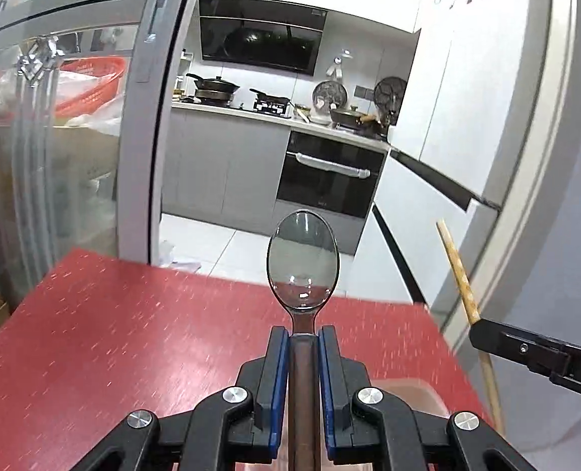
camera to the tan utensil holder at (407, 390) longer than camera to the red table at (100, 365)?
no
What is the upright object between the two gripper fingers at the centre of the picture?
It is a spoon with a dark, see-through bowl.
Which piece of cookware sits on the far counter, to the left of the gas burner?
A dark pan with a lid is on the counter to the left of the burner.
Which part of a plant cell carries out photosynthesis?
The chloroplast
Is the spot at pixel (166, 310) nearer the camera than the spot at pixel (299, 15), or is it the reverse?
the spot at pixel (166, 310)
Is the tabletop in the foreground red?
Yes, it is red.
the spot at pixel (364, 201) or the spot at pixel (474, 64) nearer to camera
the spot at pixel (474, 64)
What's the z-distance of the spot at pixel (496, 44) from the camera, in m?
approximately 0.500 m
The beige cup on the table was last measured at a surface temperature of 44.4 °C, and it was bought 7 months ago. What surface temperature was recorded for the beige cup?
44.4 °C
